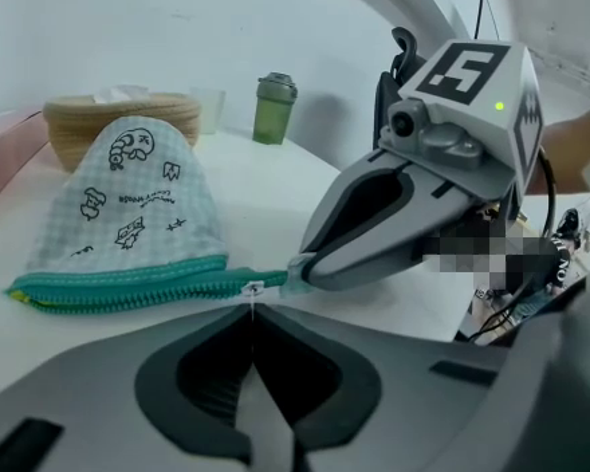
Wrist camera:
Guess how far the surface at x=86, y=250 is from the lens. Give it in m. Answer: 0.091 metres
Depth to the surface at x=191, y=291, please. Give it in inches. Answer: 4.0 inches
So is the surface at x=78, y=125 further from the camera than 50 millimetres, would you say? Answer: Yes
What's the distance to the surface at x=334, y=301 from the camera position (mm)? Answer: 152 millimetres
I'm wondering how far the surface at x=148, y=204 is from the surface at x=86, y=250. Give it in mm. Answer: 58 millimetres
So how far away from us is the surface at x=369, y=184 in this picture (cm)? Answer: 14.9 centimetres
